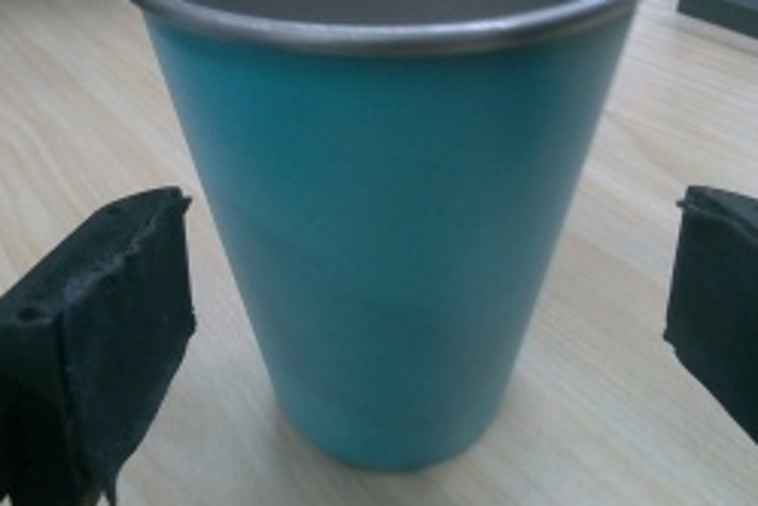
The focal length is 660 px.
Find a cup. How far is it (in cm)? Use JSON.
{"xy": [397, 163], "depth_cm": 9.0}
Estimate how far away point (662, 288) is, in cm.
19.5
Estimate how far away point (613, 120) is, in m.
0.266
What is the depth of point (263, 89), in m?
0.085
